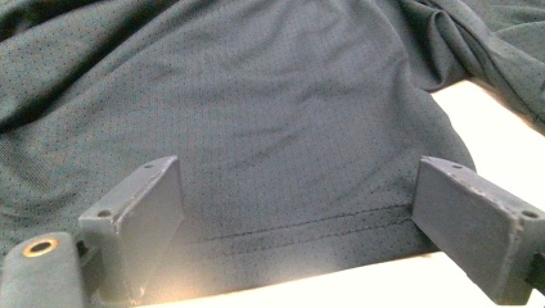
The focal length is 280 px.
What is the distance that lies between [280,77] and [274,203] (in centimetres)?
5.9

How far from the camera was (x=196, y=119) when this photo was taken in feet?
0.38

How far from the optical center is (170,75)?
0.12 m

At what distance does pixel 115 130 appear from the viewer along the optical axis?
11.1 cm

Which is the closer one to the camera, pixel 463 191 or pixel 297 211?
pixel 463 191

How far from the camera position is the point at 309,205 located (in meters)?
0.10

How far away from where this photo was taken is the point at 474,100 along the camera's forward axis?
0.13m

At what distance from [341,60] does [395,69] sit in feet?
0.08

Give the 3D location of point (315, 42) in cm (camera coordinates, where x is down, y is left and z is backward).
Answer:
(-5.5, -2.2, -13.9)

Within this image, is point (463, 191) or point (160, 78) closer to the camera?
point (463, 191)

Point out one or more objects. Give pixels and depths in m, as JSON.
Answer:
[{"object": "flat stitched hem", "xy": [302, 234], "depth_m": 0.096}]

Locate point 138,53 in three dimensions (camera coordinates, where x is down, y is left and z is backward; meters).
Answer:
(-0.045, 0.060, -0.124)

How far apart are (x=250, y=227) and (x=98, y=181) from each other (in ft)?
0.17

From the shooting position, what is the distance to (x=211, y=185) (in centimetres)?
10.5

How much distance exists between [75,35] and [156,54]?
0.03 metres

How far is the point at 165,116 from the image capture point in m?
0.12

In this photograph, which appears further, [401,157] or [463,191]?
[401,157]

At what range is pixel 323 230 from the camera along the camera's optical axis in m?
0.10
